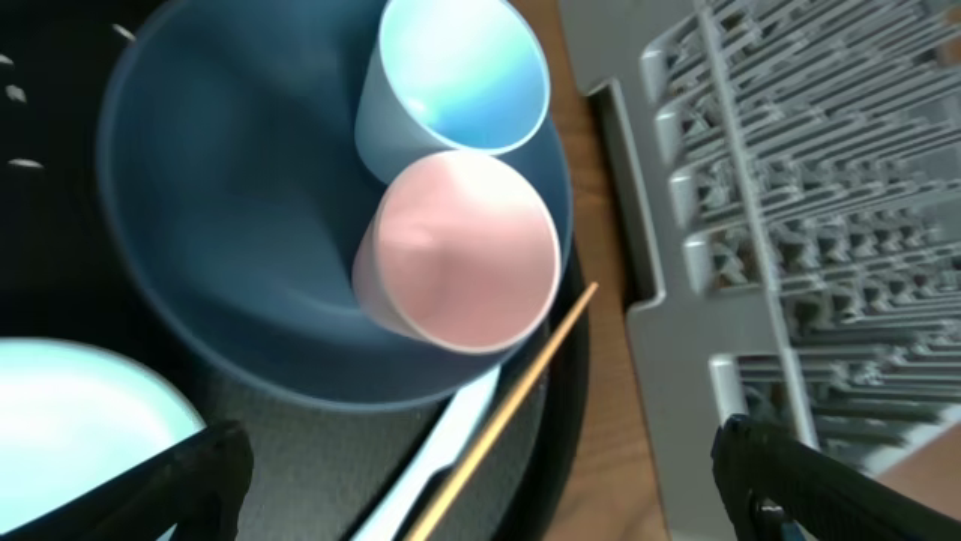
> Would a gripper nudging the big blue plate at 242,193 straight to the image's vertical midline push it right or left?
Right.
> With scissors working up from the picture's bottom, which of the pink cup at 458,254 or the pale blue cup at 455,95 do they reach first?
The pink cup.
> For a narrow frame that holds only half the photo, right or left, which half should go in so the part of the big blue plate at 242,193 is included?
Left.
